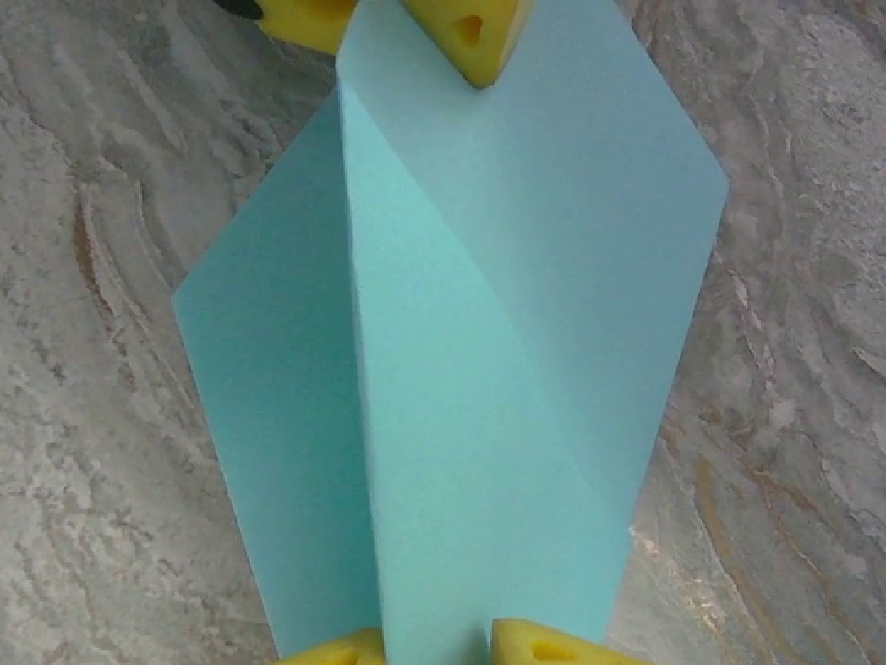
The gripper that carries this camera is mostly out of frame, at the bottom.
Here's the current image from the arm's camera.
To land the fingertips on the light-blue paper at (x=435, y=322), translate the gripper 2 mm to the left, 43 mm up and 19 mm forward.
